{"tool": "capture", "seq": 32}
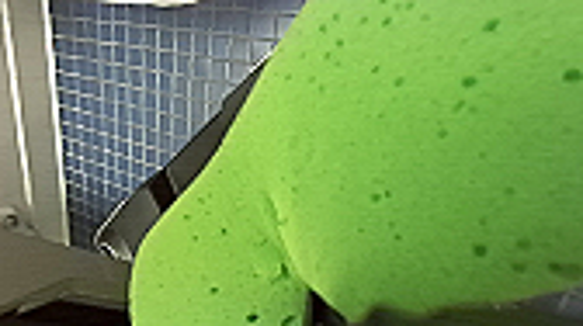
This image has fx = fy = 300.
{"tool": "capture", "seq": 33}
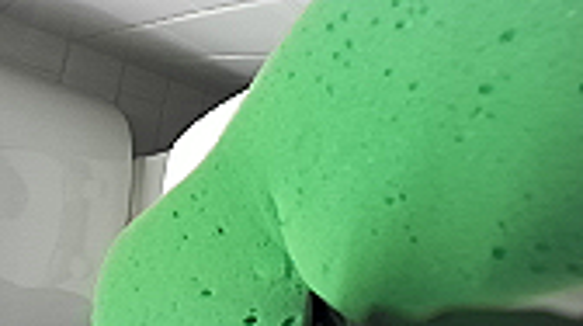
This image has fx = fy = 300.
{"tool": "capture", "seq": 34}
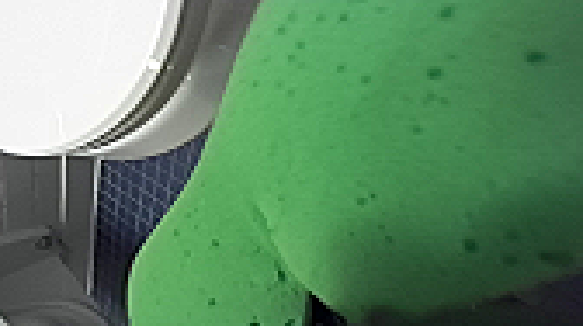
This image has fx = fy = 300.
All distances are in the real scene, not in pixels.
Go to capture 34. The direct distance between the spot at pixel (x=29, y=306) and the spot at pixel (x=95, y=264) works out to 30.1 cm.
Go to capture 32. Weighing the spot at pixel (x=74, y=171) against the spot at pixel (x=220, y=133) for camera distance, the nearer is the spot at pixel (x=220, y=133).
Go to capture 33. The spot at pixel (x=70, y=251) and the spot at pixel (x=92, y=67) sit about 31.4 cm from each other.
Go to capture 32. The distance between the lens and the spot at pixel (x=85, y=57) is 86.2 cm.
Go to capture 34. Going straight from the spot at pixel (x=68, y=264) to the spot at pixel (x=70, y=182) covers 33.8 cm.
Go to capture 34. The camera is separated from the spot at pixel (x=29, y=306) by 87.4 cm.
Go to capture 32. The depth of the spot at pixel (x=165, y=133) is 80.7 cm.
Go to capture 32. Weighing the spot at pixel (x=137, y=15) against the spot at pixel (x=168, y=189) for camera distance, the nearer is the spot at pixel (x=168, y=189).
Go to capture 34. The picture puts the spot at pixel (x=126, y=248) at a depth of 104.0 cm.
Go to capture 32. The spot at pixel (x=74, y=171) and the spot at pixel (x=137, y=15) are 56.8 cm apart.
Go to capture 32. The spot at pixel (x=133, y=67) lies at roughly 80.0 cm from the camera.
